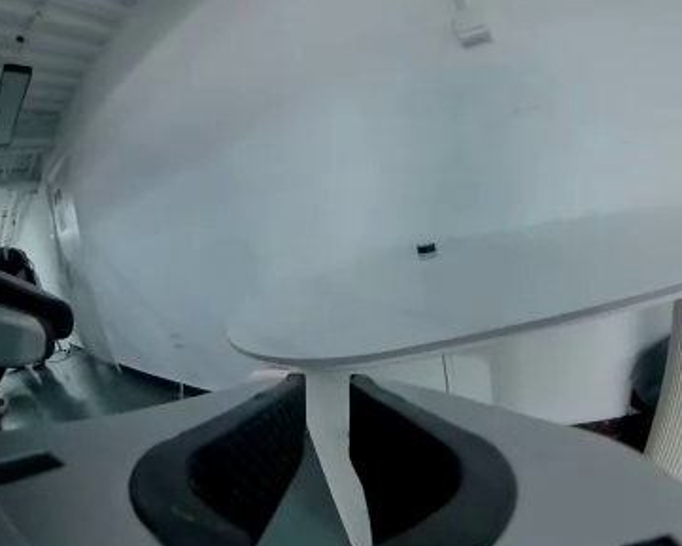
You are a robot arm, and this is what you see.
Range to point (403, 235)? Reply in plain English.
That's 0.84m.
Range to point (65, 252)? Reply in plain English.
That's 2.21m.
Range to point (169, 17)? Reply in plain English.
That's 0.98m.
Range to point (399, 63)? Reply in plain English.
That's 0.70m.
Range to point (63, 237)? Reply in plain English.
That's 2.17m.
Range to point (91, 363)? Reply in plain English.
That's 2.36m.
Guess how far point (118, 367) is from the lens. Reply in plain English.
Looks like 2.13m.
